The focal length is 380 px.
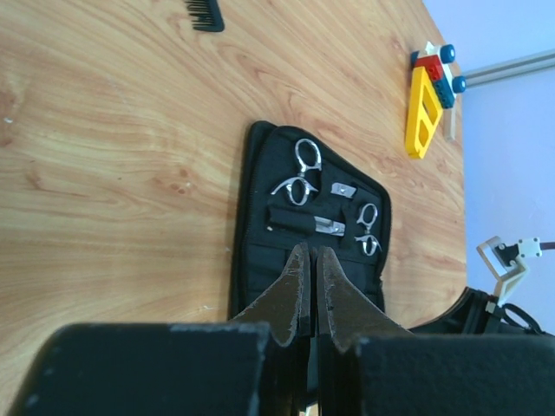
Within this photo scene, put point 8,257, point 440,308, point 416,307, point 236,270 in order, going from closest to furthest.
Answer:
point 8,257
point 236,270
point 416,307
point 440,308

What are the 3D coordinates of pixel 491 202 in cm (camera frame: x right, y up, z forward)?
(45.2, 1.2, 74.7)

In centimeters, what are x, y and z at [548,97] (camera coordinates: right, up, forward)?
(56.1, 23.0, 71.6)

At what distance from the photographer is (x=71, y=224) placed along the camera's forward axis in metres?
0.19

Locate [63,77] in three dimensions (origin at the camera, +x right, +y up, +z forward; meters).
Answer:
(-0.101, 0.062, 0.189)

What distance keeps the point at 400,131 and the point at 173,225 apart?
0.38 metres

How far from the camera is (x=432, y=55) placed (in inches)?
20.75

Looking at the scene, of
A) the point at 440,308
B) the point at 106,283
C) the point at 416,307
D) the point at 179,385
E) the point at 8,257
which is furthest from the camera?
the point at 440,308

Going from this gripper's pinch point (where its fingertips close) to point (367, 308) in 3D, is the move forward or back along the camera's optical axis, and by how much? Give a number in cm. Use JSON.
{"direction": "back", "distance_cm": 6.4}

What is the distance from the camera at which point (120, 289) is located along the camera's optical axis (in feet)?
0.66

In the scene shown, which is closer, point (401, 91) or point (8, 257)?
point (8, 257)

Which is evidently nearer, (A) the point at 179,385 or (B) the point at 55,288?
(A) the point at 179,385

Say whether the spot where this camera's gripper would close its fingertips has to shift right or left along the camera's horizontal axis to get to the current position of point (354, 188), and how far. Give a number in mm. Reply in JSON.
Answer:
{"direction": "right", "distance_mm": 60}

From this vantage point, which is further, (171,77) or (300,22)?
(300,22)

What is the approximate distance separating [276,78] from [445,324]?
10.98 inches

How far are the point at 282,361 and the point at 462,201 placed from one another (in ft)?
2.66

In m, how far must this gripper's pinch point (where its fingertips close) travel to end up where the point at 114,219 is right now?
0.11

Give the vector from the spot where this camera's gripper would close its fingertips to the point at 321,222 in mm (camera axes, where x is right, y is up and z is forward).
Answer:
(23, 7, 171)

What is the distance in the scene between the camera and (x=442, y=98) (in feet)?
1.86

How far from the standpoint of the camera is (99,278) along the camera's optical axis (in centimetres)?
19.4

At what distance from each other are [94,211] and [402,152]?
0.42 m

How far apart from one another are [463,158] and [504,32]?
25.6cm

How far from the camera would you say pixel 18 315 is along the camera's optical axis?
6.62 inches

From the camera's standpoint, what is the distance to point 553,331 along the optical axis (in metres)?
0.64

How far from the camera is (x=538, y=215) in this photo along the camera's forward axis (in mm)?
688

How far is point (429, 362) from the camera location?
3.1cm

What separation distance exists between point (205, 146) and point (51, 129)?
0.289ft
